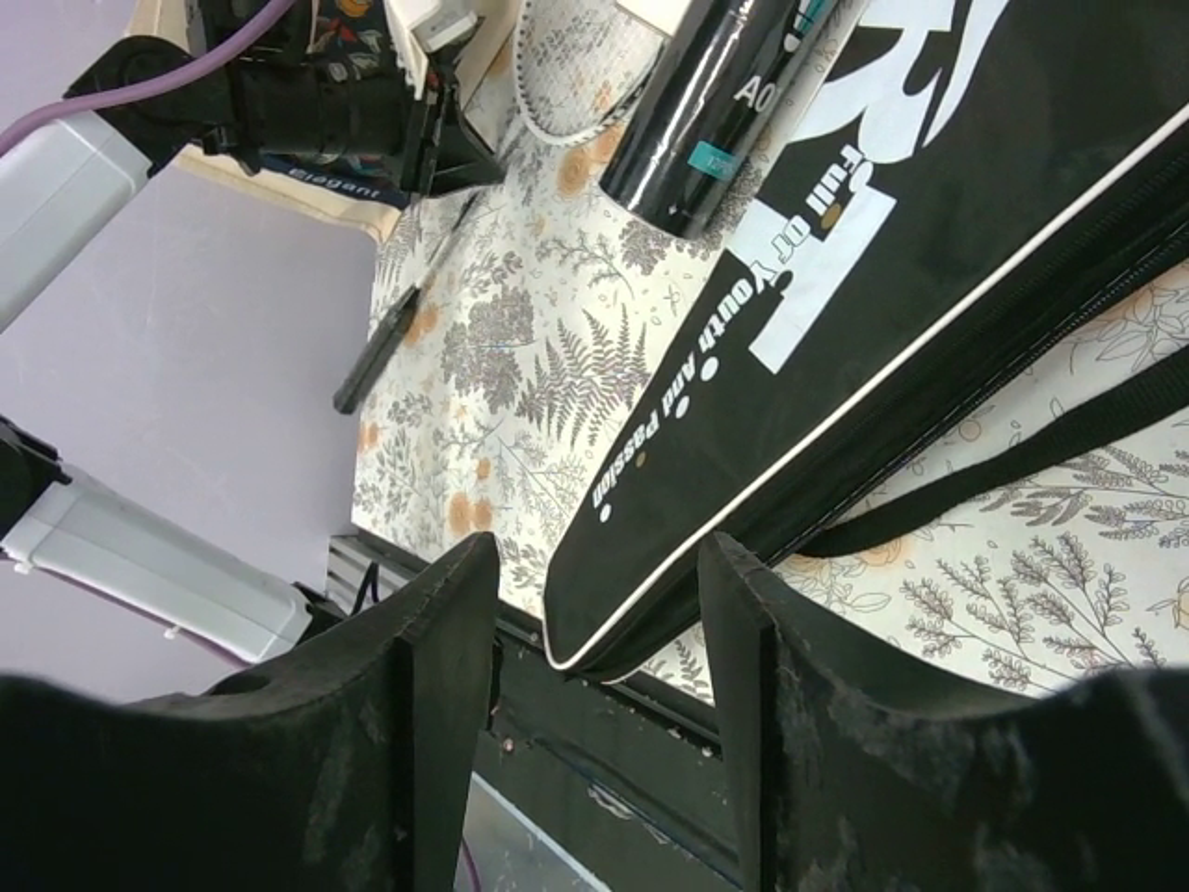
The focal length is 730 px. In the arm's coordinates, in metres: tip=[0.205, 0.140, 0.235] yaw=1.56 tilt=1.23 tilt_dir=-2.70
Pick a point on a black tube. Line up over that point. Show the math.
Black tube: at (729, 65)
Spot straight below the gripper: (1036, 549)
Gap right in the image ≈ -0.097 m
Gap up in the image ≈ 0.239 m
Image right, in the arm's axes = (cos(yaw), sin(yaw)) = (cos(1.56), sin(1.56)) = (0.011, 1.000)
Image up, in the arm's axes = (-sin(yaw), cos(yaw)) = (-1.000, 0.011)
Move = gap right × image right + gap up × image up = -0.097 × (0.011, 1.000) + 0.239 × (-1.000, 0.011) = (-0.240, -0.094) m
Goal = tip + move = (0.205, 0.140) + (-0.240, -0.094) = (-0.035, 0.046) m
Length of the move = √((-0.240)² + (-0.094)²) = 0.258 m
Lined up before moving (within 0.02 m)? 0.258 ≥ 0.02, so no
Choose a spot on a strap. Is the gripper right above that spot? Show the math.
Strap: at (1154, 394)
Spot straight below the gripper: (1036, 549)
Gap right in the image ≈ 0.045 m
Gap up in the image ≈ 0.054 m
Image right, in the arm's axes = (cos(yaw), sin(yaw)) = (cos(1.56), sin(1.56)) = (0.011, 1.000)
Image up, in the arm's axes = (-sin(yaw), cos(yaw)) = (-1.000, 0.011)
Move = gap right × image right + gap up × image up = 0.045 × (0.011, 1.000) + 0.054 × (-1.000, 0.011) = (-0.054, 0.046) m
Goal = tip + move = (0.205, 0.140) + (-0.054, 0.046) = (0.151, 0.186) m
Length of the move = √((-0.054)² + 0.046²) = 0.071 m
Lined up (within 0.02 m)? 0.071 ≥ 0.02, so no
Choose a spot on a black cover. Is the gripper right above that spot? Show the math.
Black cover: at (985, 166)
Spot straight below the gripper: (1036, 549)
Gap right in the image ≈ 0.020 m, after correcting for the viewing angle (in raw pixels, the point is left of the landing spot)
Gap up in the image ≈ 0.132 m
Image right, in the arm's axes = (cos(yaw), sin(yaw)) = (cos(1.56), sin(1.56)) = (0.011, 1.000)
Image up, in the arm's axes = (-sin(yaw), cos(yaw)) = (-1.000, 0.011)
Move = gap right × image right + gap up × image up = 0.020 × (0.011, 1.000) + 0.132 × (-1.000, 0.011) = (-0.132, 0.021) m
Goal = tip + move = (0.205, 0.140) + (-0.132, 0.021) = (0.073, 0.161) m
Length of the move = √((-0.132)² + 0.021²) = 0.134 m
Lined up (within 0.02 m)? 0.134 ≥ 0.02, so no
